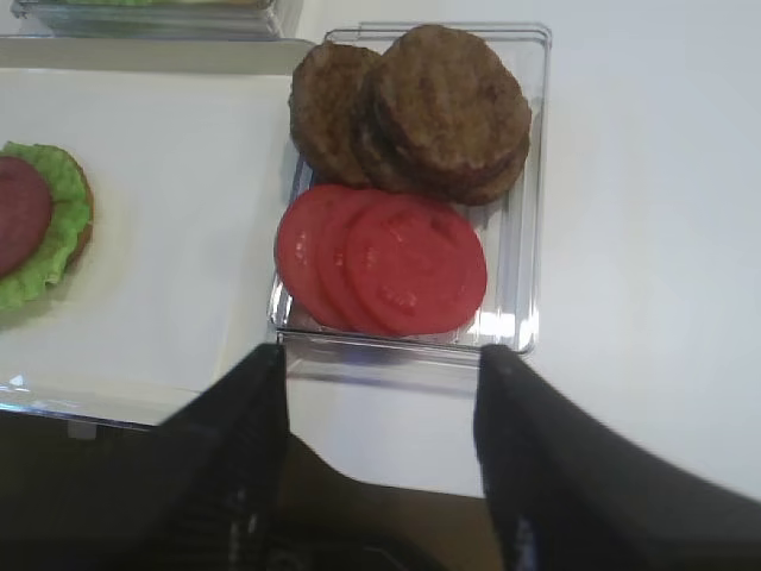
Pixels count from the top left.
<question>How far apart are the jaw tips and the red slice at pixel (416, 264)? A rough figure will do. Say it as you would aloud.</question>
<answer>Eight inches.</answer>
<question>How far apart sideways are the gripper tips and the patty at pixel (328, 76), and in what direction? A rough figure will do. Say it as you would aloud.</question>
<answer>Left by one inch.</answer>
<question>Approach-axis distance from fingertips to the patty at pixel (328, 76), please. A rough figure will do. Say it as you would aloud.</question>
<answer>Nine inches.</answer>
